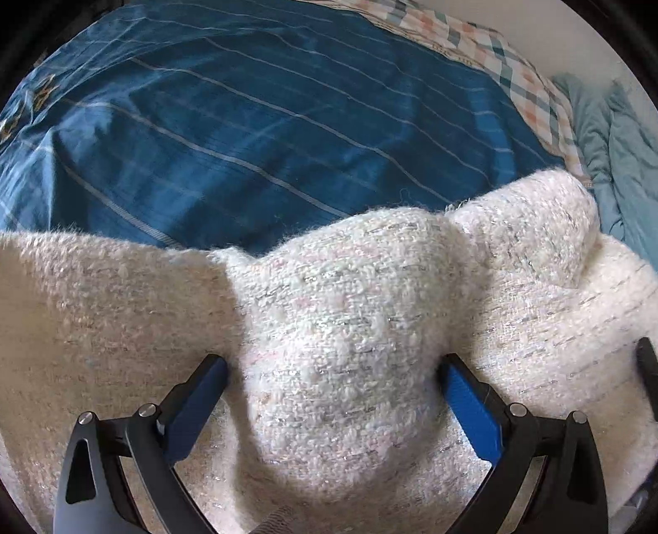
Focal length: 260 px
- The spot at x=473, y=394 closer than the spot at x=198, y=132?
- Yes
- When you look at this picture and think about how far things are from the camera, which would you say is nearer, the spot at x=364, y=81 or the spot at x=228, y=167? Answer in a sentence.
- When the spot at x=364, y=81 and the spot at x=228, y=167 are compared by distance to the camera, the closer is the spot at x=228, y=167.
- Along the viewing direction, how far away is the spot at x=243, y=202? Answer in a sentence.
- The camera is separated from the spot at x=243, y=202 by 14.1 cm.
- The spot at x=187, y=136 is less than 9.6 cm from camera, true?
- No
